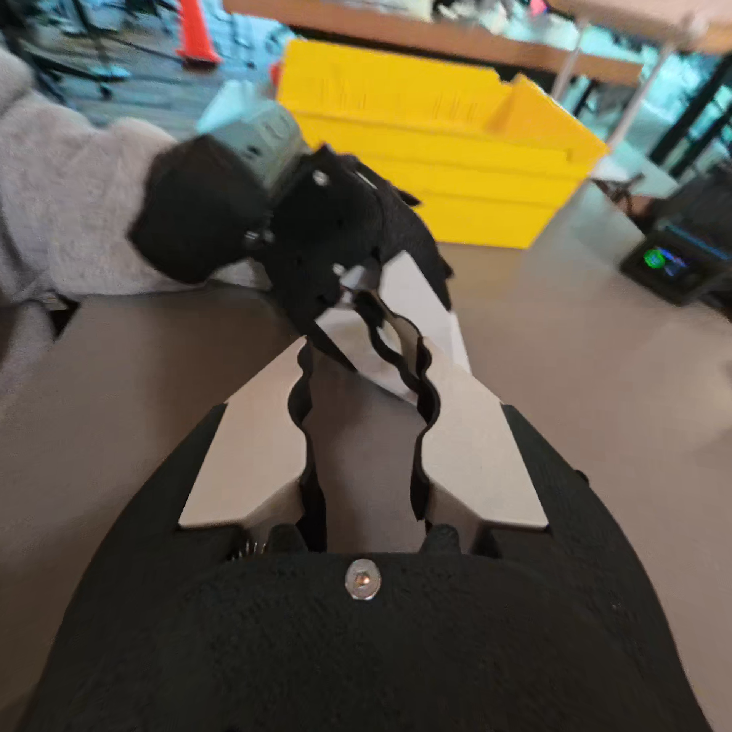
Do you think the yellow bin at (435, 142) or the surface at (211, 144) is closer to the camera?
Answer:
The surface at (211, 144) is closer.
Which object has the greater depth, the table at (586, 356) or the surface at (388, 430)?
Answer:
That would be the table at (586, 356).
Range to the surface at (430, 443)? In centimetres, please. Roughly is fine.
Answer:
8cm from the camera.
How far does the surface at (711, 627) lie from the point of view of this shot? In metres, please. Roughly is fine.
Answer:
It's roughly 0.16m from the lens.
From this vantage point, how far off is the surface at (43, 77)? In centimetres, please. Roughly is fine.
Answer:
The depth is 179cm.
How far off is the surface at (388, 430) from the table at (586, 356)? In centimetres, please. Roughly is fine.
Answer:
I'd say 19cm.
